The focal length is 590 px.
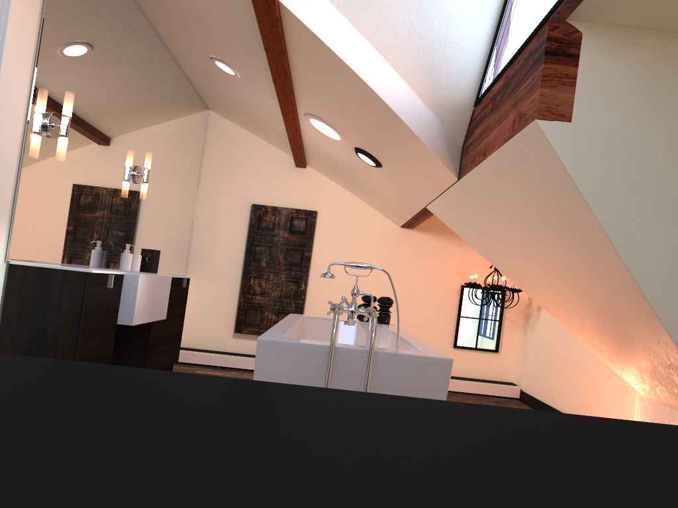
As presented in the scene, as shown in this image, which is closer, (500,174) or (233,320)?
(500,174)

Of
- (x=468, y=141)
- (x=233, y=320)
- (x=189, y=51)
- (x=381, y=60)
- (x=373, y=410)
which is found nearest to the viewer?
(x=373, y=410)

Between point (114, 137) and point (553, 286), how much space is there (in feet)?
8.74

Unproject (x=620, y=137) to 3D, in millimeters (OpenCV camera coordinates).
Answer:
(988, -492, 2058)

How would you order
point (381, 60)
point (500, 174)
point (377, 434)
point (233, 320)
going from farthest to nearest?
point (233, 320) → point (381, 60) → point (500, 174) → point (377, 434)

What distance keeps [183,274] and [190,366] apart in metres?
0.90

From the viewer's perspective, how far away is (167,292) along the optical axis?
3569mm

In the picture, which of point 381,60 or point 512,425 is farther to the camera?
point 381,60

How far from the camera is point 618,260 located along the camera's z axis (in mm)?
2070

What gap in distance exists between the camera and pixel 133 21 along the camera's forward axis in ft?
12.0

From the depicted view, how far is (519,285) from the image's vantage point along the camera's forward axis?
3.30 m

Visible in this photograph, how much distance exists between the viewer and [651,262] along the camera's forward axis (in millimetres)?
2042

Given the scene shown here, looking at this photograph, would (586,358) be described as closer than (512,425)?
No

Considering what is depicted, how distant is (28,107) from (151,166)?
1.74 meters

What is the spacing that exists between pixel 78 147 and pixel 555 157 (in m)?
2.39

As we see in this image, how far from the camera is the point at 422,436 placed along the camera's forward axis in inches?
20.5

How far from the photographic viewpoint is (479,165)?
283 centimetres

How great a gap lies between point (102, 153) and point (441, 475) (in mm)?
3442

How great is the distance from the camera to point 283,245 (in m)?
5.76

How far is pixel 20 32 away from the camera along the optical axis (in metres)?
2.48

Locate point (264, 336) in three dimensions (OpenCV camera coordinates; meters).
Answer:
(-0.31, 0.25, 2.45)

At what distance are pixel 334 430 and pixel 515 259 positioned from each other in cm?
278

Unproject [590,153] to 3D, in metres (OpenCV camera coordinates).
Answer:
(0.88, -0.44, 2.05)
